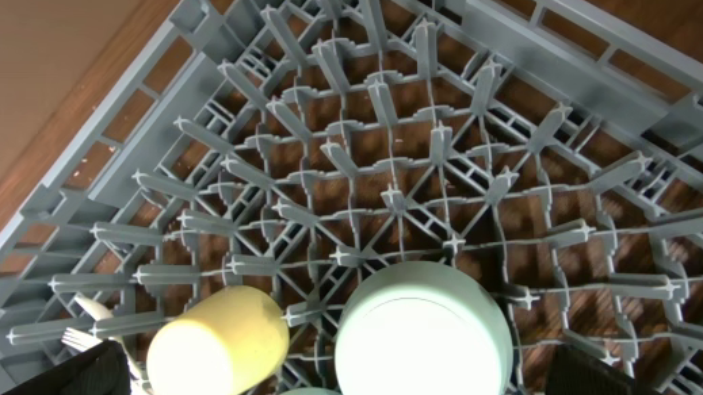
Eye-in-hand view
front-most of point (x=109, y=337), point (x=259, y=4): point (x=109, y=337)
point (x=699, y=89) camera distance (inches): 10.5
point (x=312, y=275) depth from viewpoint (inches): 14.3
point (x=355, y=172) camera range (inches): 14.5
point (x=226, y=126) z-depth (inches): 16.1
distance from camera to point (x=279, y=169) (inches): 15.4
